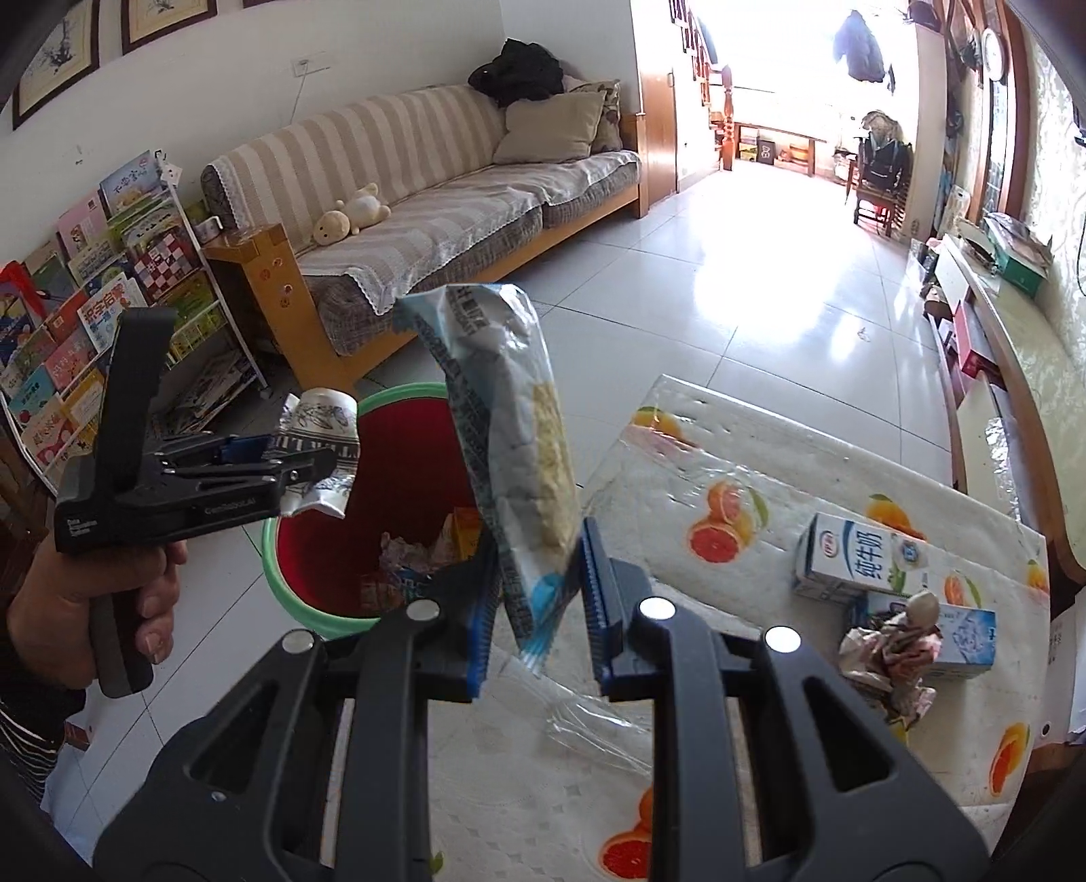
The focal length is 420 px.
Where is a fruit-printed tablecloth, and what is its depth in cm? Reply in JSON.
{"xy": [679, 475], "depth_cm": 32.6}
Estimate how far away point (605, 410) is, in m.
1.012
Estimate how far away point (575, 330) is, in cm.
126.9
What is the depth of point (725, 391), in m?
1.014
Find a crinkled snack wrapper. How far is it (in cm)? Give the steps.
Location: (503, 442)
Edges: (453, 284), (563, 576)
Apparent size = sqrt((563 - 453)^2 + (576 - 284)^2) = 312 px
True size: about 7.6 cm
Depth = focal length * true size / apparent size = 420 * 7.6 / 312 = 10.2 cm
